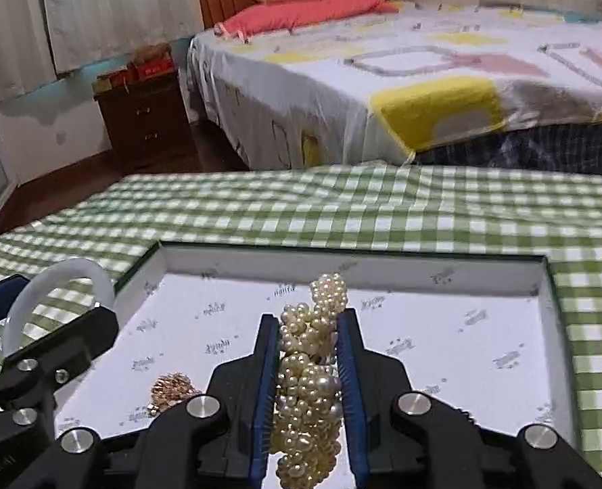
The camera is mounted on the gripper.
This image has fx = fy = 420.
<question>please estimate depth for the point at column 224, row 122
Give it in centimeters.</question>
<answer>164.1 centimetres</answer>
<question>Which one's nearer, the point at column 577, row 113 or the point at column 169, row 441?</question>
<answer>the point at column 169, row 441</answer>
<question>Tell me how far into the scene the point at column 130, row 246 sits, measured from the camera. Give it in centimeters.</question>
<answer>44.3 centimetres</answer>
<question>How far is the point at column 169, row 441 from the point at column 24, row 147 in centimeters?</question>
<answer>276.9 centimetres</answer>
<question>Which lies at a shorter distance from the camera: the point at column 320, row 157 or the point at column 529, row 437?</question>
<answer>the point at column 529, row 437</answer>
